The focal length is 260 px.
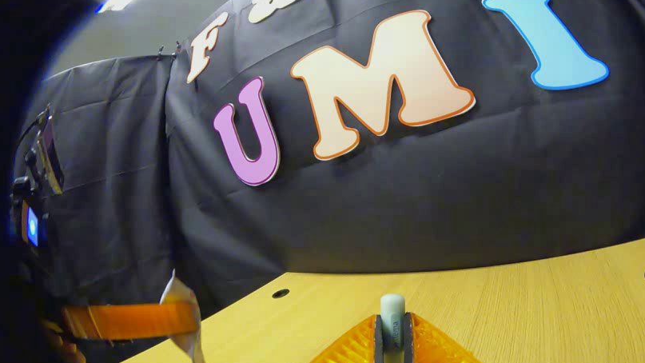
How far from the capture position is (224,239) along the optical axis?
0.940 meters

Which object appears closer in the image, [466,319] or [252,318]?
[466,319]

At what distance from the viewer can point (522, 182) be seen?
365mm

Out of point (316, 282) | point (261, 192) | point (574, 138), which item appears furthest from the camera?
point (261, 192)

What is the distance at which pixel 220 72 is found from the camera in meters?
0.861

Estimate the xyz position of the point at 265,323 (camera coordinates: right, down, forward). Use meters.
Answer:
(-0.152, 0.348, 0.489)

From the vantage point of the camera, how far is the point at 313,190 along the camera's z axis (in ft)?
2.138

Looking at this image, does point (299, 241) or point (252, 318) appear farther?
point (299, 241)

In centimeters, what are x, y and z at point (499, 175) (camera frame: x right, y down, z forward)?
(32.2, -2.1, 39.0)

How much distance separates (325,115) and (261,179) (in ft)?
0.965

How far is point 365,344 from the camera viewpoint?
0.092 meters

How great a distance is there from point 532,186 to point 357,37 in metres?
0.540

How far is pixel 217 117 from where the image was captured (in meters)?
0.867

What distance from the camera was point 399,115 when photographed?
1.625ft

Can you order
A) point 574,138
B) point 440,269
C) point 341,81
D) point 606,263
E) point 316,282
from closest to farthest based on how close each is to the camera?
point 606,263
point 574,138
point 440,269
point 341,81
point 316,282

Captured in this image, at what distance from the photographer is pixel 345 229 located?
615 millimetres

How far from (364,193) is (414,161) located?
140mm

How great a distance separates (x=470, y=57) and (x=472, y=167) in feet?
0.850

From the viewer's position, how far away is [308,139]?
639 mm

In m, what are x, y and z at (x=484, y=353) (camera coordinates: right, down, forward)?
(0.176, 0.233, 0.191)

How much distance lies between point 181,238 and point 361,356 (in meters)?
1.314

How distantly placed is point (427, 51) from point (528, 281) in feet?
1.772
